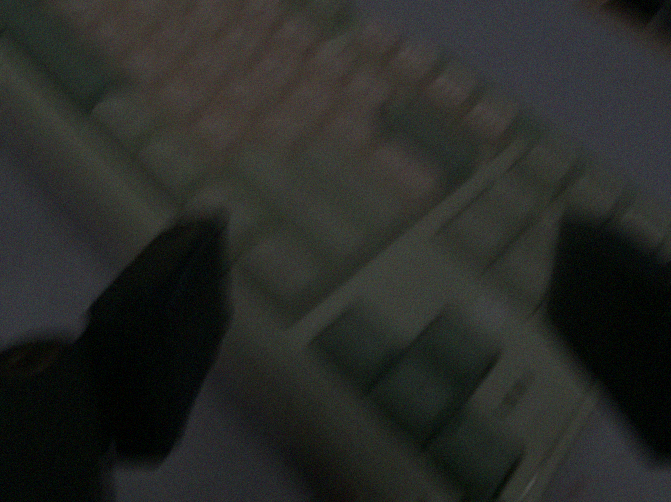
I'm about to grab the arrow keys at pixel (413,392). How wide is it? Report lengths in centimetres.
2 centimeters

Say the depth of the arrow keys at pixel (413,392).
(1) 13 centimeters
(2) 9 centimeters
(1)

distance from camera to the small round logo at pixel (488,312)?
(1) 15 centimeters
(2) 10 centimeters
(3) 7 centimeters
(1)

